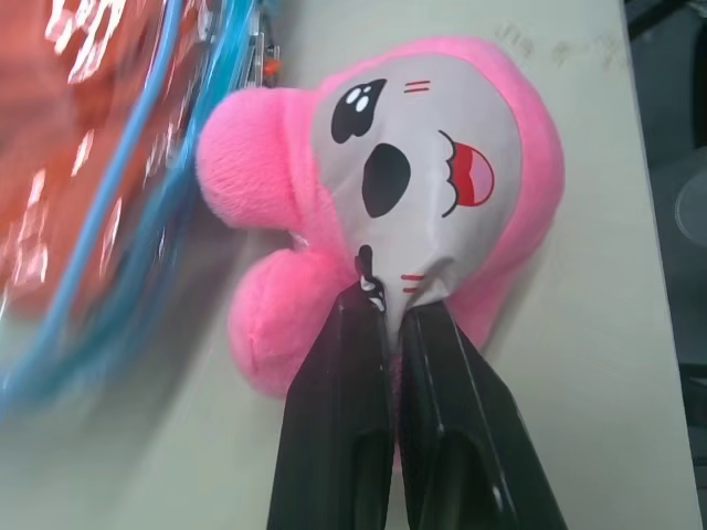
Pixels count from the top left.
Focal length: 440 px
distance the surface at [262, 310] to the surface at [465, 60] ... 2.8 inches.
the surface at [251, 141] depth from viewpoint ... 4.2 inches.
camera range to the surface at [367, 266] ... 3.5 inches.
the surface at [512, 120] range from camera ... 3.7 inches.
